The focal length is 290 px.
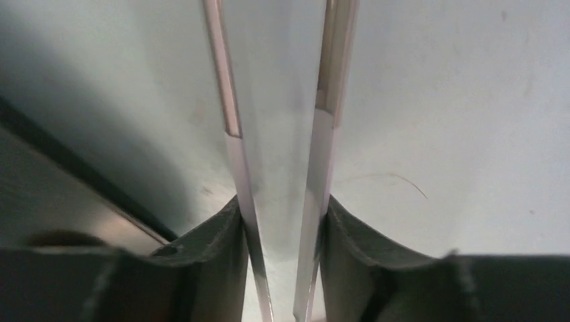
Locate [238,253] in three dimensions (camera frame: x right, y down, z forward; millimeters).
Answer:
(-17, 32, 101)

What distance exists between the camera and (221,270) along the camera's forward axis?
7.4 centimetres

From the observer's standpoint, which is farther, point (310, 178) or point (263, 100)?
point (310, 178)

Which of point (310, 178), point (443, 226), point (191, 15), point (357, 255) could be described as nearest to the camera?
point (357, 255)

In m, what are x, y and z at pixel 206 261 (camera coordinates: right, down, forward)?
(-0.017, 0.021, 0.062)

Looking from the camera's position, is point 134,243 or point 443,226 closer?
point 134,243

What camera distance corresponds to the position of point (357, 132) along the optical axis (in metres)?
0.142

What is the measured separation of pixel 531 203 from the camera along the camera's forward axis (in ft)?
0.649

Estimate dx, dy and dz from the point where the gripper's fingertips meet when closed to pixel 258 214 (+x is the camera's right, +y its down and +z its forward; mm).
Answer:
(-14, 12, 9)

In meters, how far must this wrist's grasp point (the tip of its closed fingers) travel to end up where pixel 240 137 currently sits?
0.038

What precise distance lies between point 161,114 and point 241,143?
0.118 feet

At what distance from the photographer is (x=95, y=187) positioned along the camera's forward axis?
133 millimetres

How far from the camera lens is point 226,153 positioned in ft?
0.445

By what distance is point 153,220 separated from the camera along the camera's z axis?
0.490 ft

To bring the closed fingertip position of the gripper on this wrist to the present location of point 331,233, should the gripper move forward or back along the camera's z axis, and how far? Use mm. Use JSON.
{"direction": "back", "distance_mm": 52}

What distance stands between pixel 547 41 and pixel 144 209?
0.207 m

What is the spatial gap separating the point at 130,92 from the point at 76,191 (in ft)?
0.190

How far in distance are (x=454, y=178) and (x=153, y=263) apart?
0.176 m

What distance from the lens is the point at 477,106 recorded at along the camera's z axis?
146 millimetres

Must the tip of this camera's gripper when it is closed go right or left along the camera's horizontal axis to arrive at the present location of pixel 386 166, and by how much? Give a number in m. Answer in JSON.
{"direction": "right", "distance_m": 0.055}

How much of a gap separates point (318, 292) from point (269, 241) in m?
0.071

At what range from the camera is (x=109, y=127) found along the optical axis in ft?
0.391

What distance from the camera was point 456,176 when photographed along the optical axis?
17.0 cm

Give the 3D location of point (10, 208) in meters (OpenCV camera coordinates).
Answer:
(-0.127, 0.022, 0.132)

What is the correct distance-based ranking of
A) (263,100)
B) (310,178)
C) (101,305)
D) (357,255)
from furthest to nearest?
(310,178) > (263,100) > (357,255) > (101,305)

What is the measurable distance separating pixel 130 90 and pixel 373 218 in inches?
5.75
